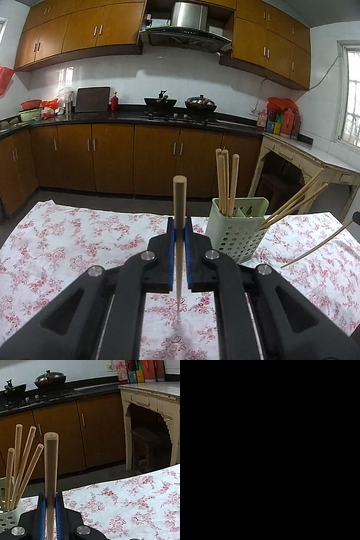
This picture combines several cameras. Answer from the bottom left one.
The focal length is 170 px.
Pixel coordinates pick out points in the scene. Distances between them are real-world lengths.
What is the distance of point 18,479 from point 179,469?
498mm

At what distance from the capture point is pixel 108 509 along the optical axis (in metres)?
0.397

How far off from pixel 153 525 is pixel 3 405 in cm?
175.5

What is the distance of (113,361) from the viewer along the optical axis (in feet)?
6.076

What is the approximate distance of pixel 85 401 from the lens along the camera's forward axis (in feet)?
4.590

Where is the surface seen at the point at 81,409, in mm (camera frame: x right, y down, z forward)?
(-62, -341, 1419)

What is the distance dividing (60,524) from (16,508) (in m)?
0.228

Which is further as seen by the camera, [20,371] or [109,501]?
[20,371]

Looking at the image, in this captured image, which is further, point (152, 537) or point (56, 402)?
point (56, 402)

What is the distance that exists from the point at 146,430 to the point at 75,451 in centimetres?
66.2

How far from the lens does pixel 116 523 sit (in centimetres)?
35.3

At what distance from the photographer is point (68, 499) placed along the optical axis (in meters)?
0.438

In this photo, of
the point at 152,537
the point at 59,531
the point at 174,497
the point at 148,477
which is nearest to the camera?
the point at 59,531

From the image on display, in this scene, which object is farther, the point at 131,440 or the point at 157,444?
the point at 131,440

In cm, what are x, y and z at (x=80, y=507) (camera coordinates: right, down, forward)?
(-1.9, 14.4, 41.0)

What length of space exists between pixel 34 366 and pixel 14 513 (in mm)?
1803

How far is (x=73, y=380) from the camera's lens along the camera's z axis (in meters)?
1.827

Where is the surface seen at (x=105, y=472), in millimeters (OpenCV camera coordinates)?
(153, 217, 1661)

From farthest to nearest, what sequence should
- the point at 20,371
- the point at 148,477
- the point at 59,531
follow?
1. the point at 20,371
2. the point at 148,477
3. the point at 59,531

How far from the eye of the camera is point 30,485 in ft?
5.167

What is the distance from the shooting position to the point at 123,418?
1545 mm

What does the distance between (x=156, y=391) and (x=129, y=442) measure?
73.6 centimetres

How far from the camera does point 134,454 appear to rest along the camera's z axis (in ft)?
4.686
